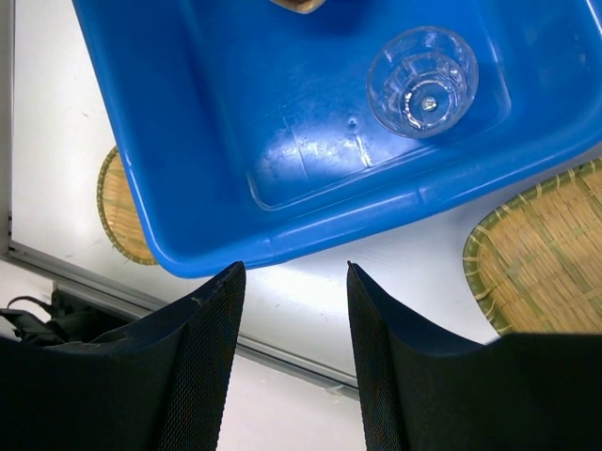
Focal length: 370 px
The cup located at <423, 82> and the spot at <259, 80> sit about 19.0cm from each other.
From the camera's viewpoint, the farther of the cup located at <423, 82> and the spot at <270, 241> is the cup located at <423, 82>.
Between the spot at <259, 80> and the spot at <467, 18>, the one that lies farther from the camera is the spot at <259, 80>.
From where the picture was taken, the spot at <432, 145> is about 36.4cm away.
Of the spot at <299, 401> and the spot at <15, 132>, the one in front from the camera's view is the spot at <299, 401>.
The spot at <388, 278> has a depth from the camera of 40.3cm.
